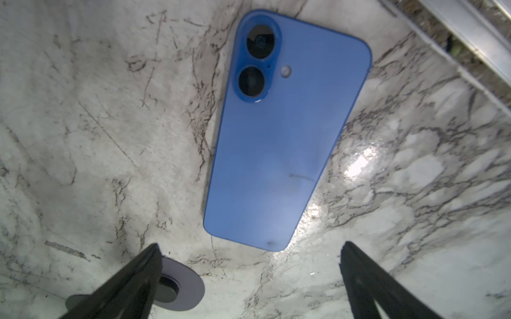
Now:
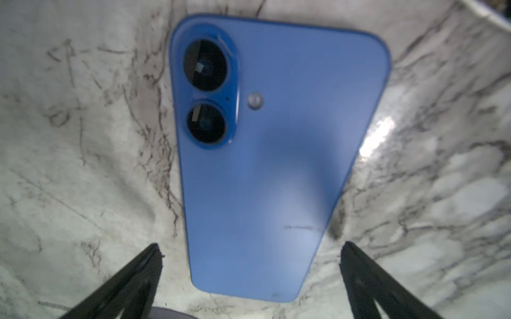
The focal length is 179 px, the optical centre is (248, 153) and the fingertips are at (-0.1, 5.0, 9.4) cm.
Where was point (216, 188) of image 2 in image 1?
[245, 135]
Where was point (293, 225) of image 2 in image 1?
[295, 174]
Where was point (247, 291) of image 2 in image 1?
[246, 236]
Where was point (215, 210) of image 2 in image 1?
[239, 155]
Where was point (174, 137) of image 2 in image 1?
[220, 93]
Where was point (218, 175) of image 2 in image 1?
[249, 124]
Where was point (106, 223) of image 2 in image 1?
[142, 162]
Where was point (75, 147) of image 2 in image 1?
[141, 90]
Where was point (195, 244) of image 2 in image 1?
[216, 187]
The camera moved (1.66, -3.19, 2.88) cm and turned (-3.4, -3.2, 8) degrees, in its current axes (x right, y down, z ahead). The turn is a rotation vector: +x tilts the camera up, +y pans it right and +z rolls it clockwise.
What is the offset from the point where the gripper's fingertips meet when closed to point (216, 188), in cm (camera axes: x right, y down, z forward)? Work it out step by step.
Same point in image 1: (245, 135)
Lens distortion: small
Corrected for the turn = (245, 135) rotated by (3.4, 3.2, -8) degrees = (252, 124)
Disparity in y = 124 − 188 = -64 px
Pixels from centre = 124 − 153 = -29 px
Depth = (focal length × move down − pixels from centre × move ahead) / disparity = (179 × (-3.19) − (-29) × 2.88) / (-64) = (-571.01 − (-83.52)) / (-64) = -487.49 / (-64) = 7.6 cm
Right of the camera = (x − centre x) × depth / focal length = (216 − 248) × 7.6 / 179 = -1.4 cm
Down from the camera = (y − centre y) × depth / focal length = (188 − 153) × 7.6 / 179 = 1.5 cm
From the fingertips = (right, down, depth) − fingertips = (-1.4, 1.5, 7.6) − (-0.1, 5.0, 9.4) = (-1.3, -3.5, -1.8) cm
Between the fingers? no
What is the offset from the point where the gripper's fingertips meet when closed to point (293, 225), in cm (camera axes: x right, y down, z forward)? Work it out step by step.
Same point in image 1: (295, 174)
Lens distortion: small
Corrected for the turn = (295, 174) rotated by (3.4, 3.2, -8) degrees = (307, 156)
Disparity in y = 156 − 225 = -69 px
Pixels from centre = 156 − 153 = 3 px
Depth = (focal length × move down − pixels from centre × move ahead) / disparity = (179 × (-3.19) − 3 × 2.88) / (-69) = (-571.01 − 8.64) / (-69) = -579.65 / (-69) = 8.4 cm
Right of the camera ≈ 2.1 cm
Down from the camera ≈ 3.2 cm
From the fingertips = (right, down, depth) − fingertips = (2.1, 3.2, 8.4) − (-0.1, 5.0, 9.4) = (2.2, -1.8, -1.0) cm
Between the fingers? no
